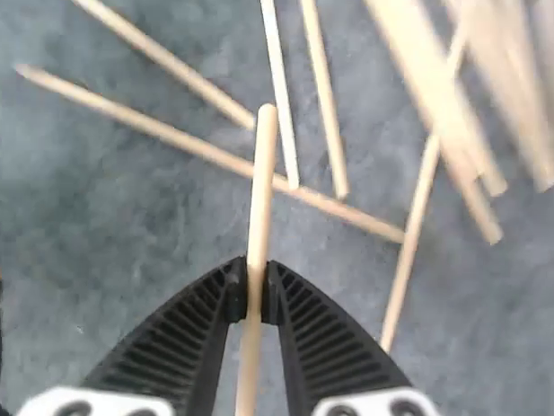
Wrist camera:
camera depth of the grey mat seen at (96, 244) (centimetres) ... 19
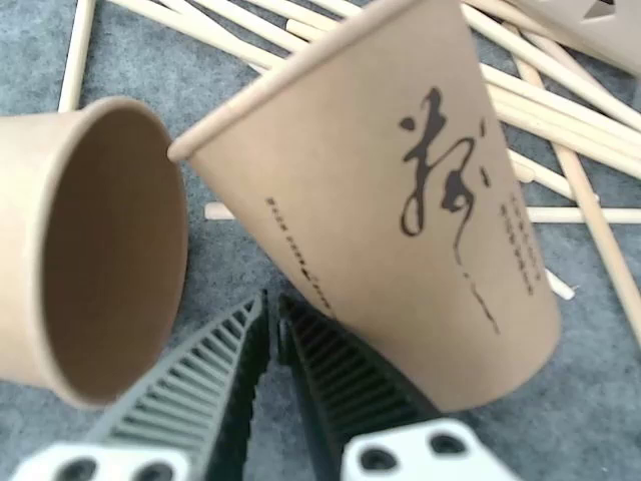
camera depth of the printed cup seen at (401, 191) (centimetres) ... 9
